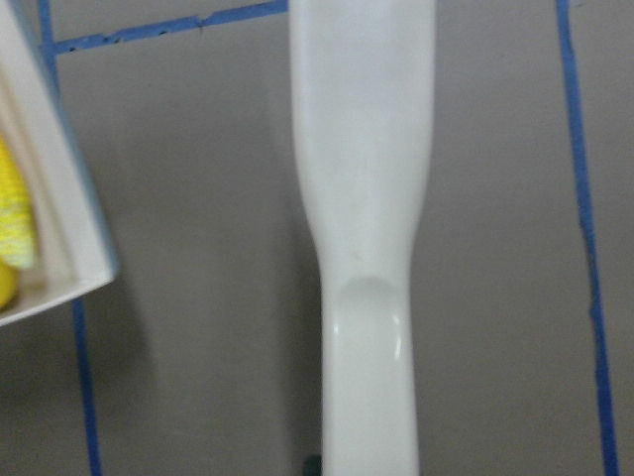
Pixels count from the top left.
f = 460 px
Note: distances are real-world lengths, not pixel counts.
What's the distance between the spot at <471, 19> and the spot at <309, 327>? 10.3 inches
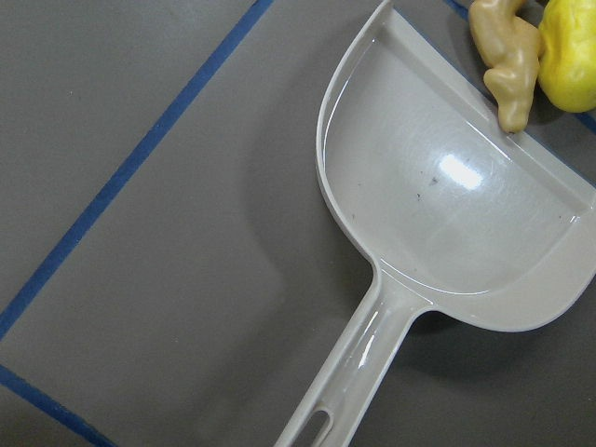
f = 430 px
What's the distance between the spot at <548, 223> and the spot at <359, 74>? 7.2 inches
